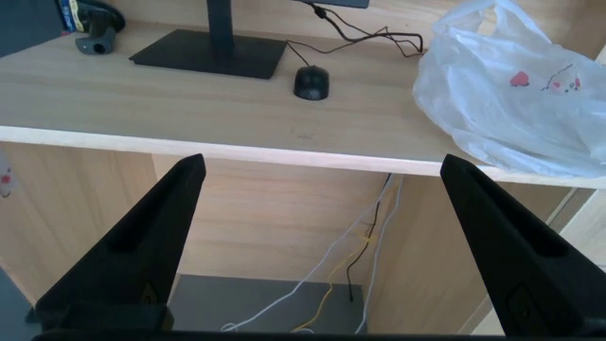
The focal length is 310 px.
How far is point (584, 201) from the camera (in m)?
0.380
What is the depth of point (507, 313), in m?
0.088
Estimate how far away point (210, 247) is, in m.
1.166
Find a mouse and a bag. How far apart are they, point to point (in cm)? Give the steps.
Mouse: pixel (312, 81), depth ≈ 45.3 cm
Bag: pixel (509, 91), depth ≈ 31.5 cm
Offset in the image plane ≈ 20.4 cm
Depth offset = 45.3 − 31.5 = 13.8 cm
Straight-line distance = √(offset in the image plane² + depth offset²) = √(20.4² + 13.8²) = 24.6 cm
